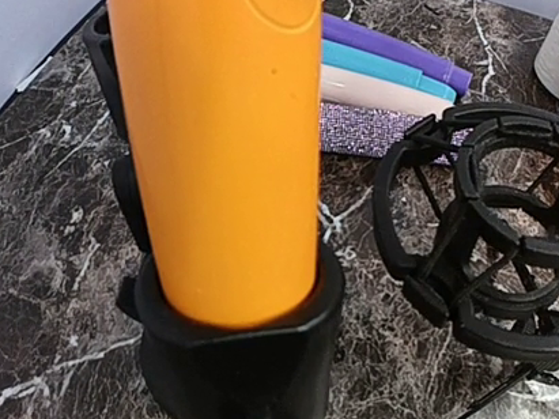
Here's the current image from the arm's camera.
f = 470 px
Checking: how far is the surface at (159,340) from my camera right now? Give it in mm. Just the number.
74
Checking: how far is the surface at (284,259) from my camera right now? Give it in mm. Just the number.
72
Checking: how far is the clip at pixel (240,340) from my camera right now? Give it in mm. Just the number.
73
